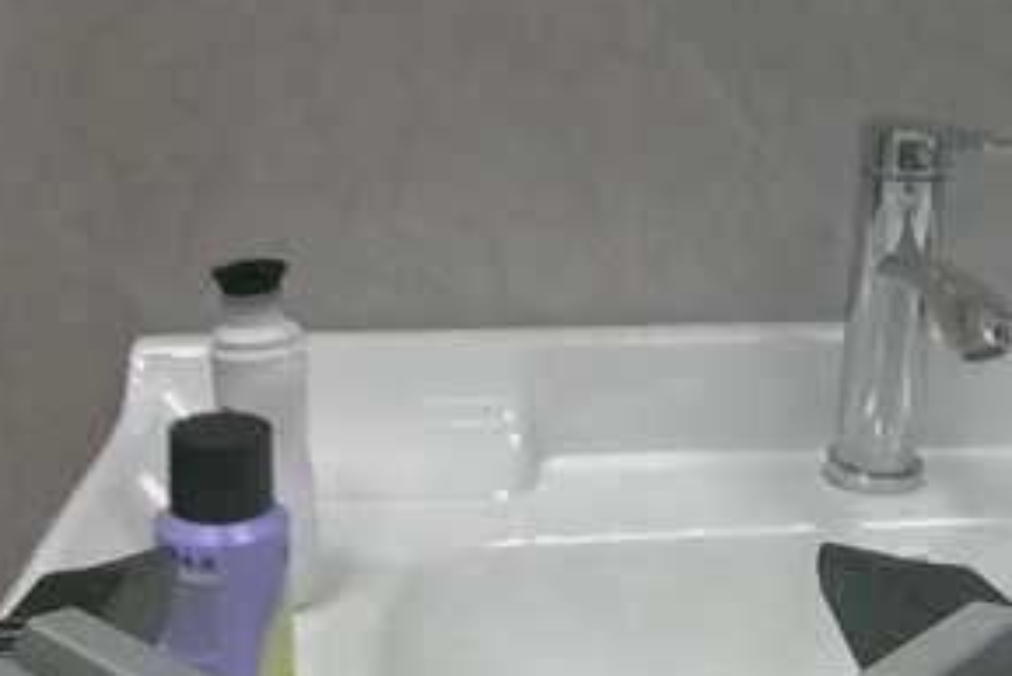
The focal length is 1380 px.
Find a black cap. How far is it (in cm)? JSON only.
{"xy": [218, 450], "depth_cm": 41.6}
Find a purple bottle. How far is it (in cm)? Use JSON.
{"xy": [225, 527], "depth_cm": 41.6}
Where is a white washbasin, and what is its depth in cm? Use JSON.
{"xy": [558, 509], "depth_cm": 68.2}
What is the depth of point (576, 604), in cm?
63.4
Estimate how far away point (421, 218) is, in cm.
73.6
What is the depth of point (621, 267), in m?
0.744
